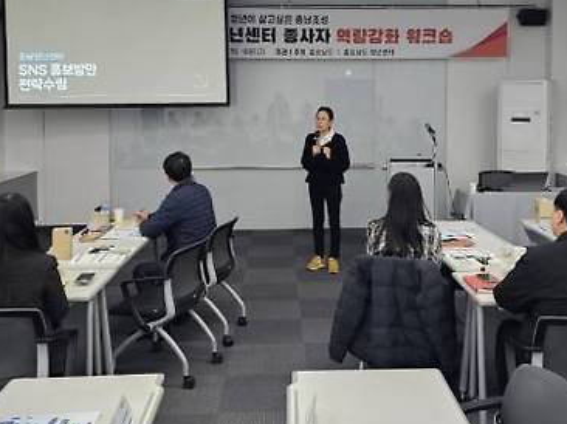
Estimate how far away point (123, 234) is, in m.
4.44
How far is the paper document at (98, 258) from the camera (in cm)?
382.0
